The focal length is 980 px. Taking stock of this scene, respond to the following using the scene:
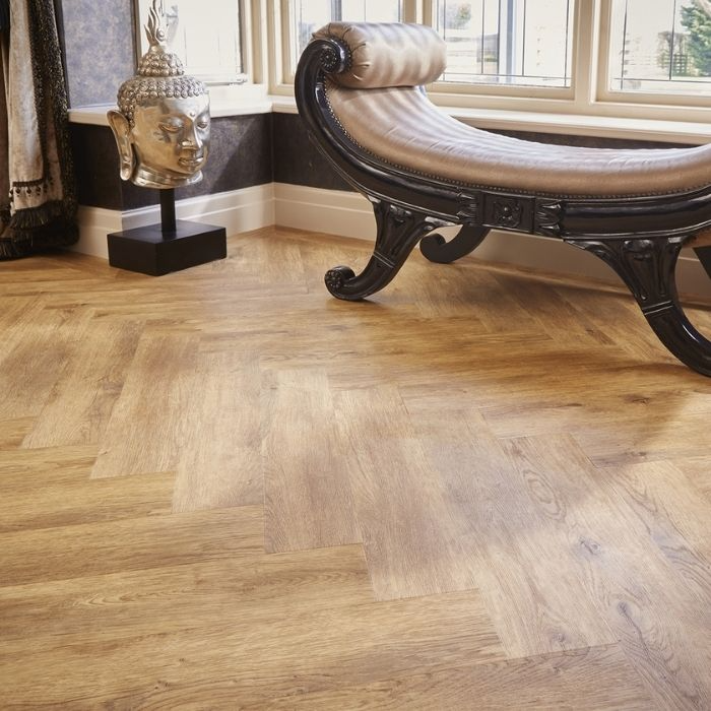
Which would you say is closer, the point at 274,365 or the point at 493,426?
the point at 493,426

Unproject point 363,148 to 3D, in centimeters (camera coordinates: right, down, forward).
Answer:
(2, -57, 271)

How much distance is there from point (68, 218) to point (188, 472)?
1885 millimetres

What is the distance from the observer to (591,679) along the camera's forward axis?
4.01 feet

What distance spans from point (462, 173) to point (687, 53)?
42.8 inches

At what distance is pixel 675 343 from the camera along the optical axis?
2.32m

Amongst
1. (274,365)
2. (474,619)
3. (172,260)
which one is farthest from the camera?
(172,260)

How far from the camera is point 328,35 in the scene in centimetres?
272

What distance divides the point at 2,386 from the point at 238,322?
694 millimetres

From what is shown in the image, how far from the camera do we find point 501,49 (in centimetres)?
352

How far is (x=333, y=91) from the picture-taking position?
2779 mm

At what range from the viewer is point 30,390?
221 cm

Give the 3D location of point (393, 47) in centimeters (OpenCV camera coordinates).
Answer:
(11, -89, 283)

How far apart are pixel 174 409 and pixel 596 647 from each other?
3.64 feet

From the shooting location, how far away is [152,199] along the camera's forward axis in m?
3.49

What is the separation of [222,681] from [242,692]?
36mm

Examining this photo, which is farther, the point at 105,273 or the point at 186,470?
the point at 105,273

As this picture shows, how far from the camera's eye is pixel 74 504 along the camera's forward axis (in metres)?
1.68

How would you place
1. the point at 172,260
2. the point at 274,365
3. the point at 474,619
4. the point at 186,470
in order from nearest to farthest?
1. the point at 474,619
2. the point at 186,470
3. the point at 274,365
4. the point at 172,260

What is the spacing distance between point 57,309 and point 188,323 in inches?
16.9

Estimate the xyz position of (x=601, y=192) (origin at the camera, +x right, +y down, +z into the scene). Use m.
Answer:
(0.58, -0.39, 2.31)

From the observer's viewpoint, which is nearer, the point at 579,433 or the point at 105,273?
the point at 579,433

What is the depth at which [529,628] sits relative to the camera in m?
1.33
